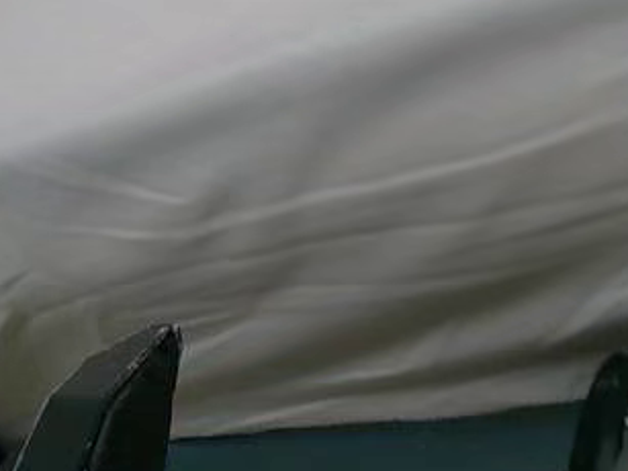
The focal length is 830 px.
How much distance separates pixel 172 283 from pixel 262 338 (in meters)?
0.043

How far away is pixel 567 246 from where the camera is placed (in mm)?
229

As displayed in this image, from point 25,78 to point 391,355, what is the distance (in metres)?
0.152

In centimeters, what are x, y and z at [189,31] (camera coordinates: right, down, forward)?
(-2.9, -4.8, 19.8)

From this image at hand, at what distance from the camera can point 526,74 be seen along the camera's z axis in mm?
185

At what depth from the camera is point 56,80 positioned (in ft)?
0.695

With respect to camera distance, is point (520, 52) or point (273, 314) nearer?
point (520, 52)

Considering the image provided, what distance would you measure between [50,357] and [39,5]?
11.8 centimetres

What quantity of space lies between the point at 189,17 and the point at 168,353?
4.60 inches

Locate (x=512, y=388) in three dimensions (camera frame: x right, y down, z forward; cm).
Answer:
(8.0, 6.1, 33.0)

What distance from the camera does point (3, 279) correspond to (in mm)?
251

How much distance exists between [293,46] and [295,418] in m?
0.211

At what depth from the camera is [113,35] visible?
20.8 centimetres

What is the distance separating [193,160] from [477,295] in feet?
0.316

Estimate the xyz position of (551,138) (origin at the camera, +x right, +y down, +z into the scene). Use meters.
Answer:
(0.057, -0.023, 0.197)

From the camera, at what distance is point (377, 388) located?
1.073ft

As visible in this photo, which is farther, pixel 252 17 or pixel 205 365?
pixel 205 365

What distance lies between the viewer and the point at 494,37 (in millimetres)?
181

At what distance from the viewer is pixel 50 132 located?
21.6 centimetres

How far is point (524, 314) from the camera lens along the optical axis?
0.848 feet
